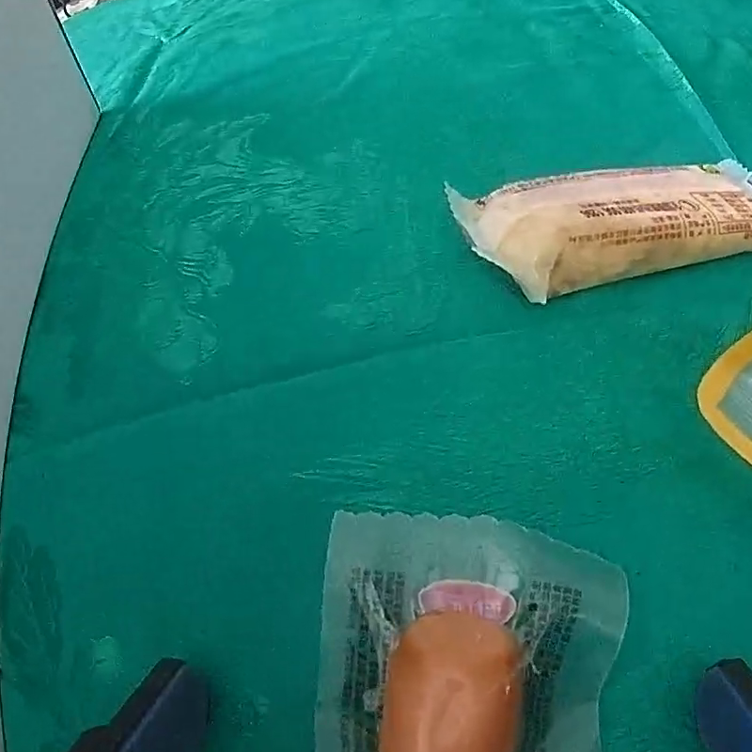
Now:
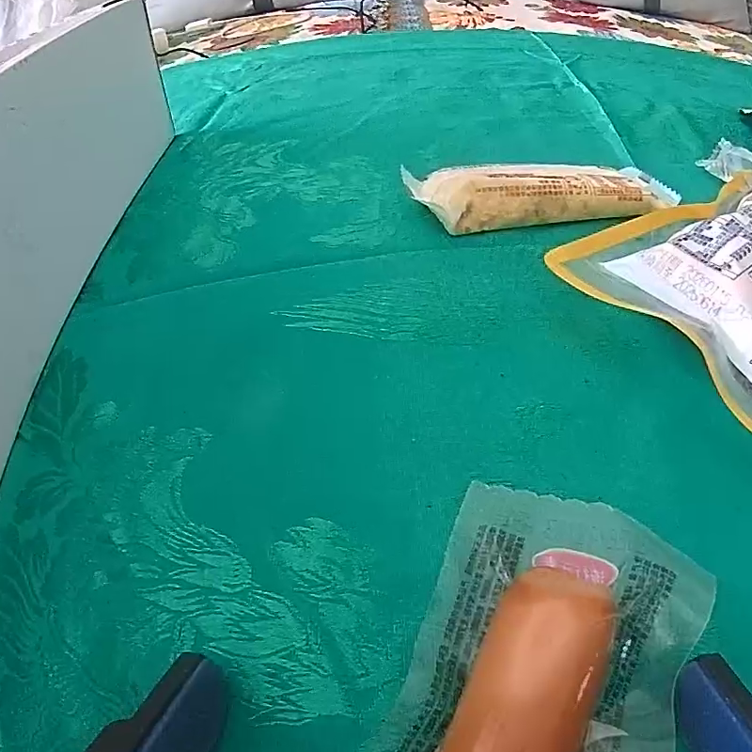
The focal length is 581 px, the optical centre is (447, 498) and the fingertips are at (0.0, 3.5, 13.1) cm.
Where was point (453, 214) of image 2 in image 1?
[537, 274]
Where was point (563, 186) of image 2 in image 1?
[682, 224]
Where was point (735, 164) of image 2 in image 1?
out of view
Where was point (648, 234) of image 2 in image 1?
out of view
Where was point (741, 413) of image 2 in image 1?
out of view
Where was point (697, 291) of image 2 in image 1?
out of view
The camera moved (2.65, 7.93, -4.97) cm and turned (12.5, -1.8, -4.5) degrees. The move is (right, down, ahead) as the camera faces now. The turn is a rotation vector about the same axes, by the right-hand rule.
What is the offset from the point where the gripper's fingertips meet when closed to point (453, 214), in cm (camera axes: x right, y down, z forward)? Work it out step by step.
Same point in image 1: (537, 274)
Lens distortion: too large to triangulate
Depth ≈ 18.8 cm
Right of the camera ≈ 0.2 cm
Down from the camera ≈ -10.0 cm
From the fingertips = (right, down, depth) - fingertips = (0.2, -10.0, 18.8) - (0.0, 3.5, 13.1) = (0.2, -13.5, 5.7) cm
Would the fingertips close on that exact spot? no
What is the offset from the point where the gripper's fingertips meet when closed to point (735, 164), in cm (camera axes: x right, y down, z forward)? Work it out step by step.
Same point in image 1: out of view, so can't triangulate
Depth ≈ 22.3 cm
Right of the camera ≈ 14.1 cm
Down from the camera ≈ -16.3 cm
From the fingertips = (right, down, depth) - fingertips = (14.1, -16.3, 22.3) - (0.0, 3.5, 13.1) = (14.1, -19.8, 9.2) cm
Would the fingertips close on that exact spot? no
